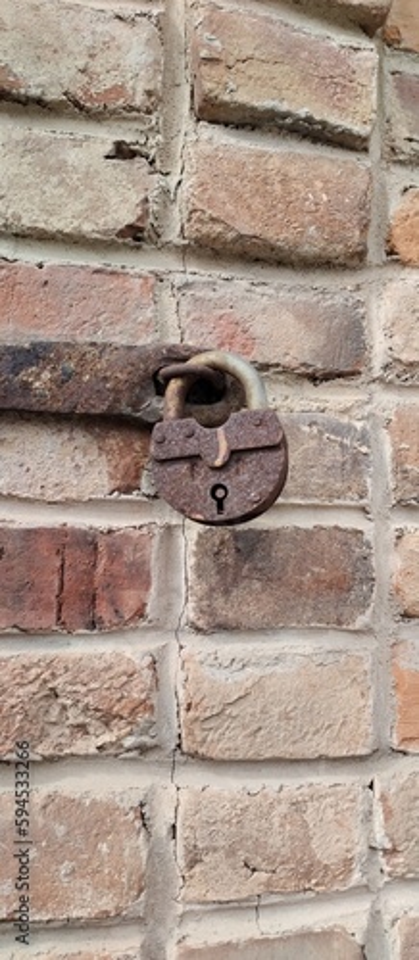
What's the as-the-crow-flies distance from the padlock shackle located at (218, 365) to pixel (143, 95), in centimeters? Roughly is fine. 20 cm
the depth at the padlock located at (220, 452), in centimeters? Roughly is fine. 99 cm
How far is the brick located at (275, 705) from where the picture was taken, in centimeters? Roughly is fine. 104 cm
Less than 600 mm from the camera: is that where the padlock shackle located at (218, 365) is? no
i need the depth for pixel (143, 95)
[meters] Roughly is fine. 1.08 m
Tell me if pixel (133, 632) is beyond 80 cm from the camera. yes
